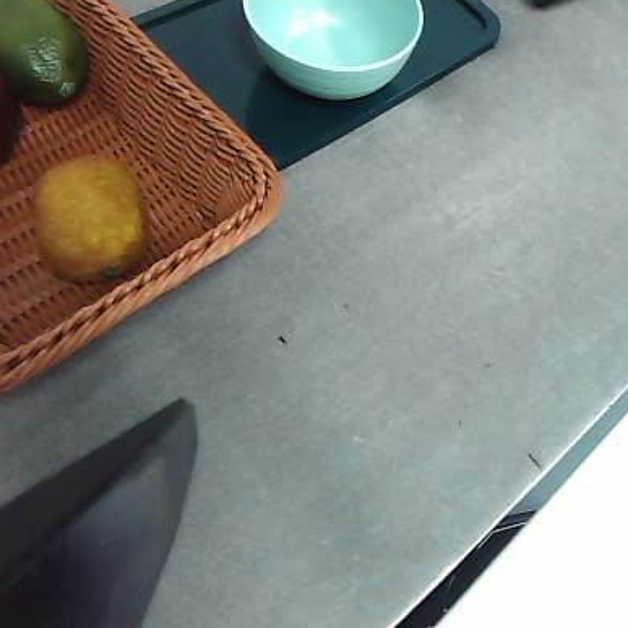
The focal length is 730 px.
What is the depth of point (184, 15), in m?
0.548
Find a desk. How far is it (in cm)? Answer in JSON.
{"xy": [510, 271], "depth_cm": 47.8}
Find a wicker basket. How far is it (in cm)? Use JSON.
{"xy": [200, 156], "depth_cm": 43.3}
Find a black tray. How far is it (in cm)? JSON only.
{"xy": [445, 4], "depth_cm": 60.3}
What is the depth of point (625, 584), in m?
0.390
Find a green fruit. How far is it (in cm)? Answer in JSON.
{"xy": [30, 44], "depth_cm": 43.0}
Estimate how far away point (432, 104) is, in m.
0.547
